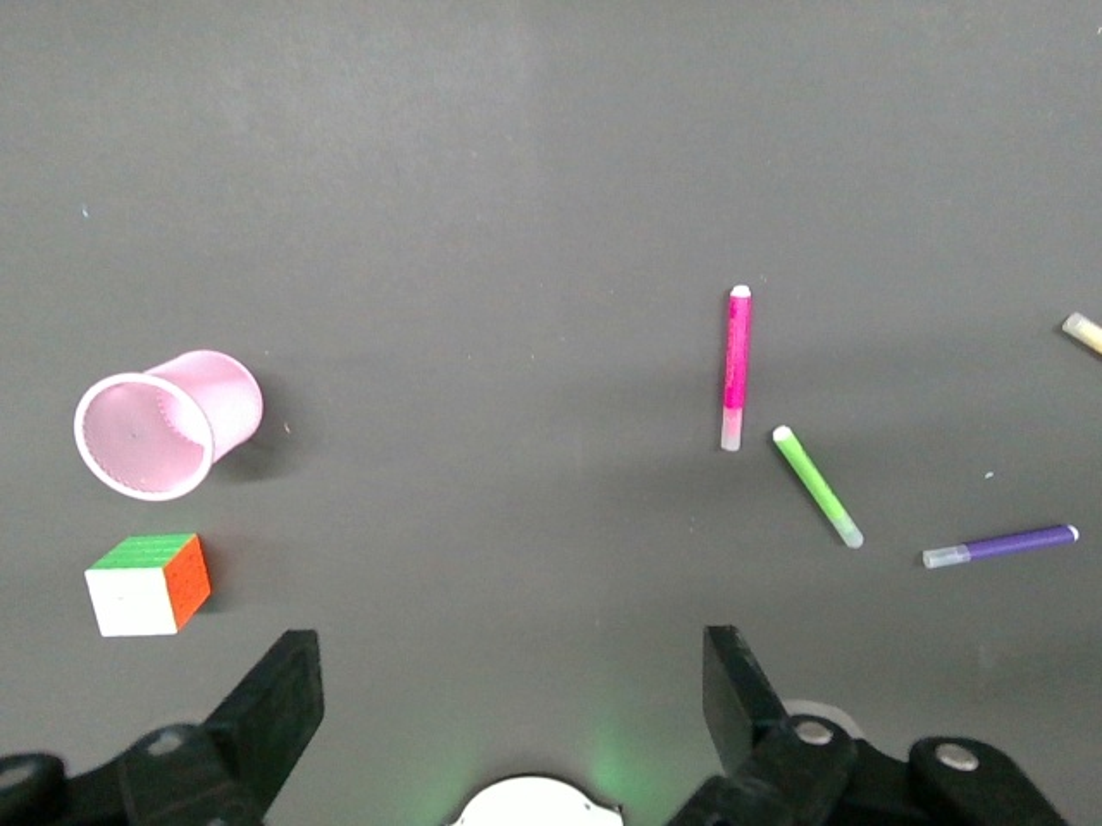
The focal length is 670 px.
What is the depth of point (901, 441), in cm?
55.4
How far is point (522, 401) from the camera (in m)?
0.539
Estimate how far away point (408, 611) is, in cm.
59.6
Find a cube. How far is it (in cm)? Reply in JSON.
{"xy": [148, 582], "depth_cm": 51.7}
